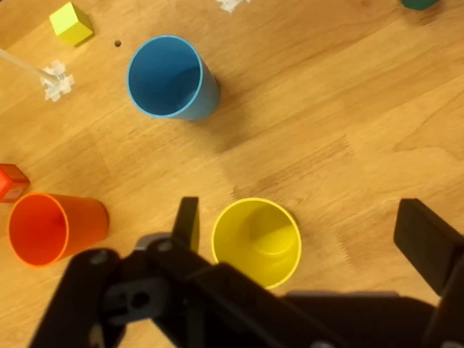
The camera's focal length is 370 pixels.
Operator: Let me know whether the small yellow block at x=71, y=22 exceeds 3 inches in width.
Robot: Nope.
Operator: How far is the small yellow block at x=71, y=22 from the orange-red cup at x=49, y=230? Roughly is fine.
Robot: 10 inches.
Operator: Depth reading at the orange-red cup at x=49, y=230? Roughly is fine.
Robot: 17 inches.
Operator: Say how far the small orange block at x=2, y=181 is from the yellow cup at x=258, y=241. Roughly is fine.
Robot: 13 inches.
